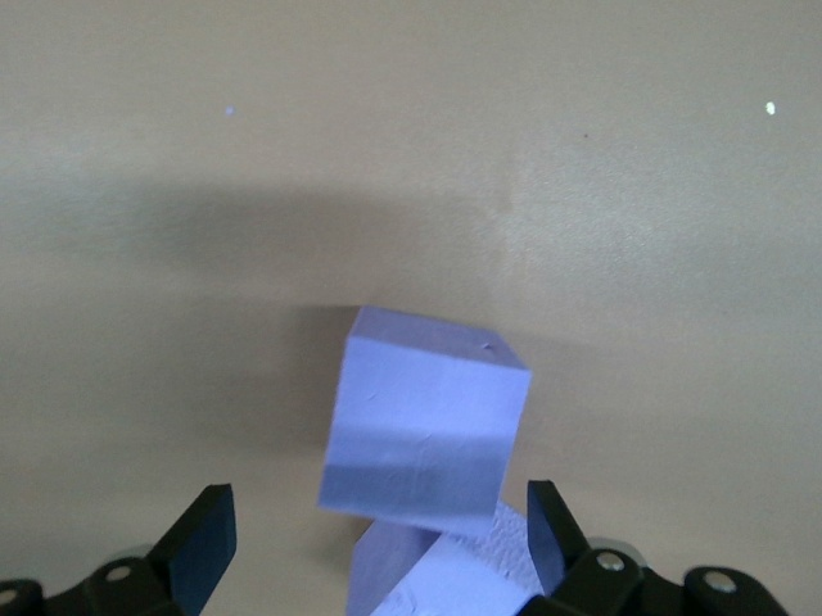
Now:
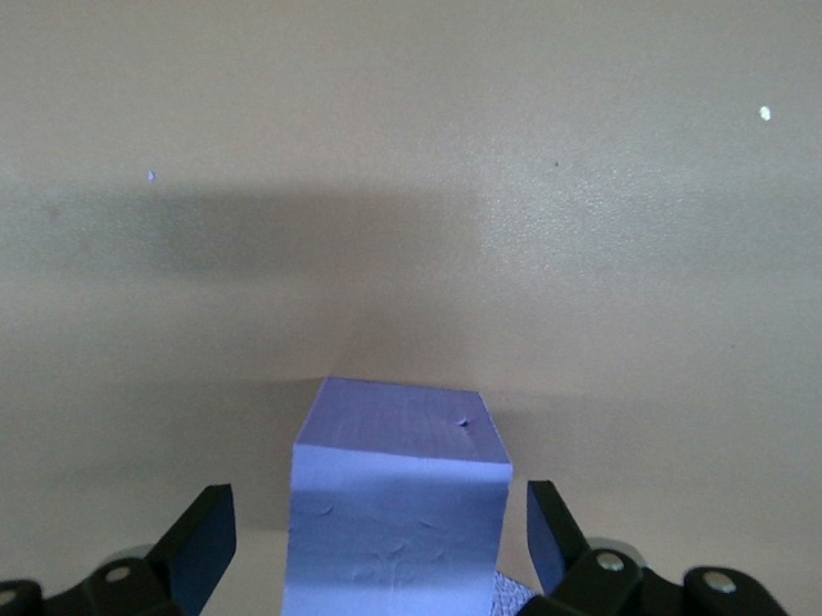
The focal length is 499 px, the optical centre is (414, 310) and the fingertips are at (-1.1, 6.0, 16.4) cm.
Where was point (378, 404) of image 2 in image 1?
[412, 326]
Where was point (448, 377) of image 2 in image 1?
[472, 319]
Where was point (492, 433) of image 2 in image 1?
[511, 354]
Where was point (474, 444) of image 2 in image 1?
[497, 358]
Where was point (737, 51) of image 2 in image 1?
[751, 52]
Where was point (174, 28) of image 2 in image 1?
out of view
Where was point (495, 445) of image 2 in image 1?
[515, 361]
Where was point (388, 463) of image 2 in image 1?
[427, 359]
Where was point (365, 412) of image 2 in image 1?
[402, 328]
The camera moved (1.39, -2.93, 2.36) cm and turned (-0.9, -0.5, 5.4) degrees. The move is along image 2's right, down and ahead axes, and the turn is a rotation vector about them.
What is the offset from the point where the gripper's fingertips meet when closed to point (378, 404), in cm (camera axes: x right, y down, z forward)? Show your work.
Same point in image 1: (412, 326)
Lens distortion: small
Corrected for the turn = (412, 326) rotated by (0.9, 0.5, -5.4) degrees = (417, 318)
Shift in y = 318 - 404 = -86 px
Pixels from centre = 318 - 310 = 8 px
Depth = (focal length * move down - pixels from centre * move ahead) / shift = (499 * (-2.93) - 8 * 2.36) / (-86) = (-1462.07 - 18.88) / (-86) = -1480.95 / (-86) = 17.2 cm
Right of the camera = (x - centre x) * depth / focal length = (378 - 414) * 17.2 / 499 = -1.2 cm
Down from the camera = (y - centre y) * depth / focal length = (404 - 310) * 17.2 / 499 = 3.2 cm
From the fingertips = (right, down, depth) - fingertips = (-1.2, 3.2, 17.2) - (-1.1, 6.0, 16.4) = (-0.1, -2.8, 0.8) cm
Between the fingers? no
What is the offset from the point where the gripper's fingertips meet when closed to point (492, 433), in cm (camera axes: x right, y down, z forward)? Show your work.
Same point in image 1: (511, 354)
Lens distortion: small
Corrected for the turn = (511, 354) rotated by (0.9, 0.5, -5.4) degrees = (519, 337)
Shift in y = 337 - 433 = -96 px
Pixels from centre = 337 - 310 = 27 px
Depth = (focal length * move down - pixels from centre * move ahead) / shift = (499 * (-2.93) - 27 * 2.36) / (-96) = (-1462.07 - 63.72) / (-96) = -1525.79 / (-96) = 15.9 cm
Right of the camera = (x - centre x) * depth / focal length = (492 - 414) * 15.9 / 499 = 2.5 cm
Down from the camera = (y - centre y) * depth / focal length = (433 - 310) * 15.9 / 499 = 3.9 cm
From the fingertips = (right, down, depth) - fingertips = (2.5, 3.9, 15.9) - (-1.1, 6.0, 16.4) = (3.6, -2.1, -0.5) cm
Between the fingers? no
